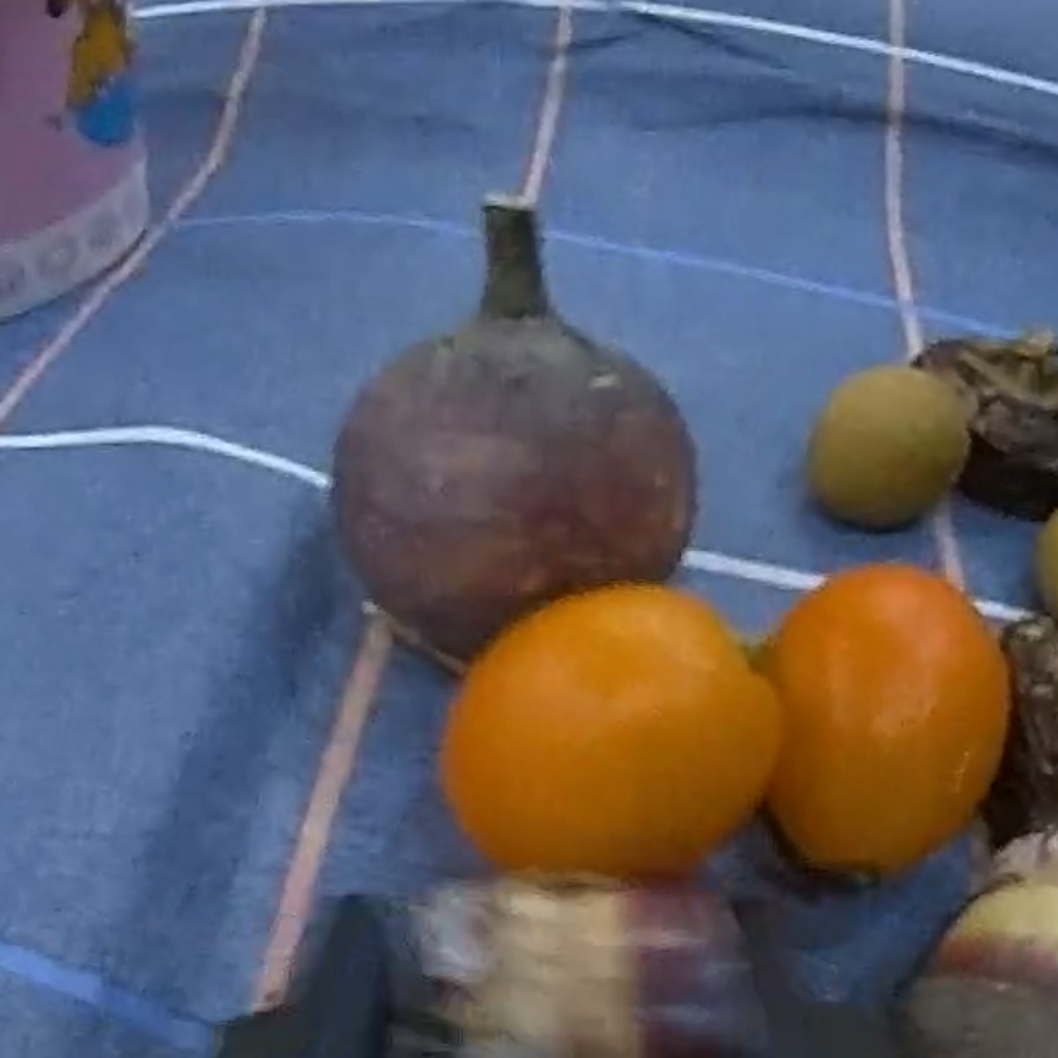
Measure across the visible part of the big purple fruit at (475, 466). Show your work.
True size ≈ 4.5 cm
Edges: (349, 560), (627, 355)
Size in pixels = √((627 − 349)² + (560 − 355)²) = 345 px
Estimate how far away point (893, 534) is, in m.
0.181
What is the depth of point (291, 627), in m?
0.154
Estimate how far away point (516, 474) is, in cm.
12.7
